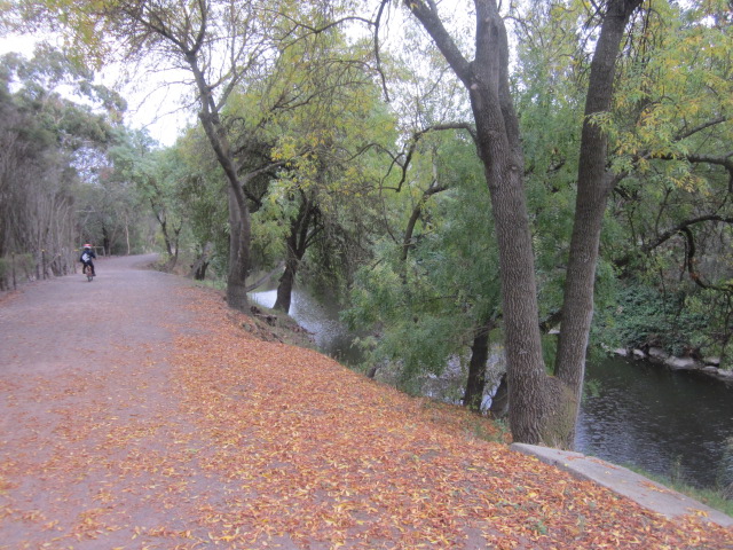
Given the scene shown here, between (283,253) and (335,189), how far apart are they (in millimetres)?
7087

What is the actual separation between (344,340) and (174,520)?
1812cm

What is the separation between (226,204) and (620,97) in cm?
1494

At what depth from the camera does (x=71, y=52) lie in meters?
10.1

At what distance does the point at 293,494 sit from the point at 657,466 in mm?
10514

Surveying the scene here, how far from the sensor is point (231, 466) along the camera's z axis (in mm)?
4668

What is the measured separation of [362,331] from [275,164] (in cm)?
944

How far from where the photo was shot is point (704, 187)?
7.84 metres

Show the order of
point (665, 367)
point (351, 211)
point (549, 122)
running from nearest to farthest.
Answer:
1. point (549, 122)
2. point (351, 211)
3. point (665, 367)

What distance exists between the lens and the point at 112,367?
8305 millimetres

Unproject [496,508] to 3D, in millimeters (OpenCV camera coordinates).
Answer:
(991, 1777, 3965)

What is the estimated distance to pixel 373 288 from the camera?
1173 cm

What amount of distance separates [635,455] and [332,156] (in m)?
9.83

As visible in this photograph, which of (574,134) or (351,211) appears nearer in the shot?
(574,134)

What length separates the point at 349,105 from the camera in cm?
1052

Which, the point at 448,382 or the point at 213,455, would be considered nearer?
the point at 213,455

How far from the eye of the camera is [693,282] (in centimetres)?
1087

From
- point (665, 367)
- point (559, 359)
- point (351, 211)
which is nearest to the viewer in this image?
point (559, 359)

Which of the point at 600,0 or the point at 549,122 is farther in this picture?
the point at 549,122

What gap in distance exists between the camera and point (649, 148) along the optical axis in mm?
6926

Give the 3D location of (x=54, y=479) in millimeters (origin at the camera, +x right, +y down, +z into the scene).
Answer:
(-2607, 1708, 4344)

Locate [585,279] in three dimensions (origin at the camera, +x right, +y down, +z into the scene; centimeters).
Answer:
(303, 6, 718)

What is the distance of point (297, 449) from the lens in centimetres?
516
